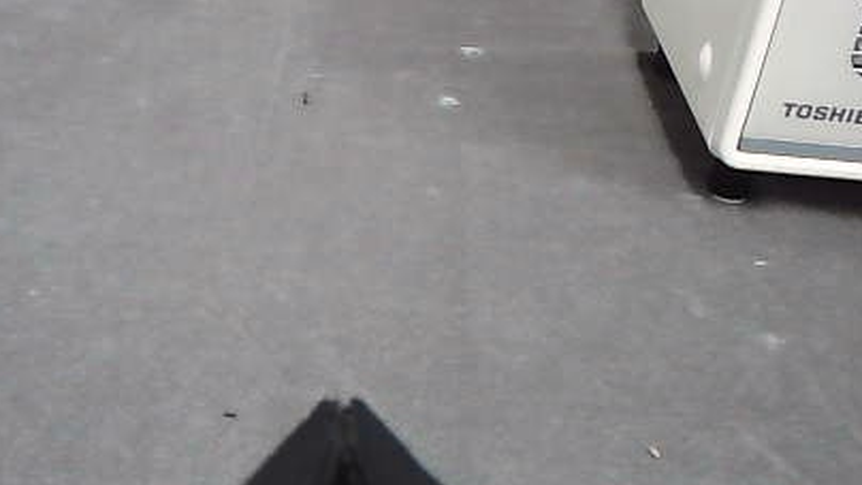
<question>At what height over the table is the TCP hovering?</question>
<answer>0.121 m.</answer>
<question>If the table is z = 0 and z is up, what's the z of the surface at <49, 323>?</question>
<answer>0.000 m.</answer>
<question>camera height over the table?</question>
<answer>0.212 m.</answer>
